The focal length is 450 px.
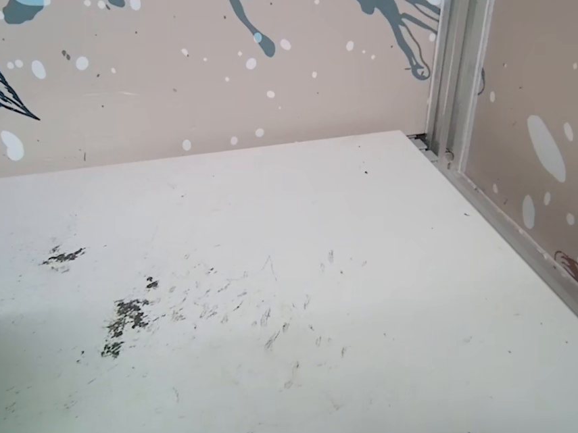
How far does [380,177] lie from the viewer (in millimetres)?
432

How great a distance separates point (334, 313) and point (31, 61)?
1.176 ft

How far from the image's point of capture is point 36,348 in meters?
0.283

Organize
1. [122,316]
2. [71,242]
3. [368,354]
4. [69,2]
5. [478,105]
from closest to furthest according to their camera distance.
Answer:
1. [368,354]
2. [122,316]
3. [71,242]
4. [69,2]
5. [478,105]

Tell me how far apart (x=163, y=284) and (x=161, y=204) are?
10.5 centimetres

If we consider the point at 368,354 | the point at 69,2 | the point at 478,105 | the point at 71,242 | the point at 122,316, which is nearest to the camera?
the point at 368,354

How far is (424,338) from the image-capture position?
0.274m

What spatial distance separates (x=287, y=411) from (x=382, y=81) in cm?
37.0

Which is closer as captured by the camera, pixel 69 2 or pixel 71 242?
pixel 71 242

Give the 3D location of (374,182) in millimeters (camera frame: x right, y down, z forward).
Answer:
(82, -29, 426)

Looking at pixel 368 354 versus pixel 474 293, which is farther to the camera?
pixel 474 293

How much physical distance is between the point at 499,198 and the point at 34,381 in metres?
0.430

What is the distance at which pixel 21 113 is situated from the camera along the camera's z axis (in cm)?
45.5

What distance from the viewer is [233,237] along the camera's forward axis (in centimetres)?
36.7

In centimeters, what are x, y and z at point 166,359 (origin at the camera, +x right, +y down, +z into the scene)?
(-7.2, 7.9, 27.2)

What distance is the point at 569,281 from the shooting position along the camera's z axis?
0.377 meters

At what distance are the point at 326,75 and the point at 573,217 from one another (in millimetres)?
272

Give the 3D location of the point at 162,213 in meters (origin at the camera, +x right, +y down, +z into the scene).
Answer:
(-0.107, -0.002, 0.397)

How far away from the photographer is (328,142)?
49.7cm

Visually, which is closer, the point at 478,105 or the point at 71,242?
the point at 71,242

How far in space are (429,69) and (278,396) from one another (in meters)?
0.393

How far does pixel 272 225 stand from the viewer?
0.378 m

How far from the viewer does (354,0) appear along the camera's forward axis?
1.508 ft
